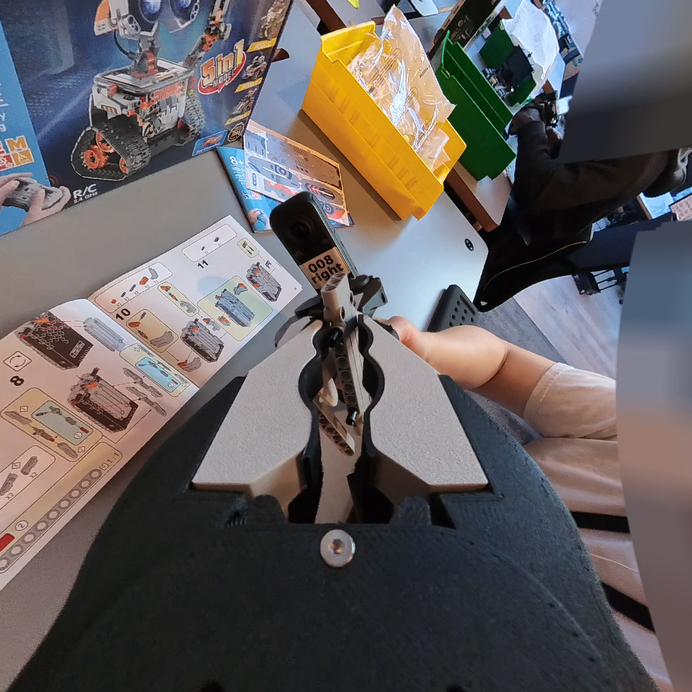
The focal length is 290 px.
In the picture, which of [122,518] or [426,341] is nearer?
[122,518]

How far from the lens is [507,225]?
1.037 m

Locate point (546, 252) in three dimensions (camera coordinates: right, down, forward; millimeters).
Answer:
(766, -356, 1110)

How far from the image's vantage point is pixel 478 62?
1.164 meters

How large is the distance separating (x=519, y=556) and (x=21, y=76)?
316 mm

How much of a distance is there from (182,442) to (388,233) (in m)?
0.535

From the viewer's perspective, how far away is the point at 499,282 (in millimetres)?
1257

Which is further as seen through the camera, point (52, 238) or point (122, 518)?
point (52, 238)

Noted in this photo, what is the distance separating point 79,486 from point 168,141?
0.329 metres

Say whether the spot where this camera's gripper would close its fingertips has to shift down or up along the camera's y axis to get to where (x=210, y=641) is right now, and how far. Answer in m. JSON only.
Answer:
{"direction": "down", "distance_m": 0.056}

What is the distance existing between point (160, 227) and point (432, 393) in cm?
35.2

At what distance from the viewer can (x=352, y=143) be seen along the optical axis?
0.508 meters

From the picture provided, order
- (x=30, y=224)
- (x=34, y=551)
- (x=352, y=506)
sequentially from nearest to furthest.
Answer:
(x=34, y=551), (x=30, y=224), (x=352, y=506)

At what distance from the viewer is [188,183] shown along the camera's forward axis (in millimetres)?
347

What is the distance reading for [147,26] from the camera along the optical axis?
0.199 m

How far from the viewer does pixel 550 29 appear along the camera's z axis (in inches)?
47.83

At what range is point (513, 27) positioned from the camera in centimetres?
115.9

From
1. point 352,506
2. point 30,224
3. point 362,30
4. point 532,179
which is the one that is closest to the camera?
point 30,224

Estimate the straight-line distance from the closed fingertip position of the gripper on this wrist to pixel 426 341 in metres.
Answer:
0.136

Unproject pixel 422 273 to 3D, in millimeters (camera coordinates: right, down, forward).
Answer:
(148, -141, 563)

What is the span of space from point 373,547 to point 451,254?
683 mm

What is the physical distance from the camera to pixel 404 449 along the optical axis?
0.233 feet

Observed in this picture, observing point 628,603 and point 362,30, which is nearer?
point 628,603

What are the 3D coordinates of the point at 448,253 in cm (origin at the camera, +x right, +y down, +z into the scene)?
(22.5, -20.4, 64.0)

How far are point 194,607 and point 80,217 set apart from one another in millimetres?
364

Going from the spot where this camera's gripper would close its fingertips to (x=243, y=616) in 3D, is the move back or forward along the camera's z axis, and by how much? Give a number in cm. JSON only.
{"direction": "back", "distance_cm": 11.0}

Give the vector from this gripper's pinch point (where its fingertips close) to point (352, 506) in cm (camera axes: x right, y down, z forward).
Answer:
(0.8, 20.4, 18.9)
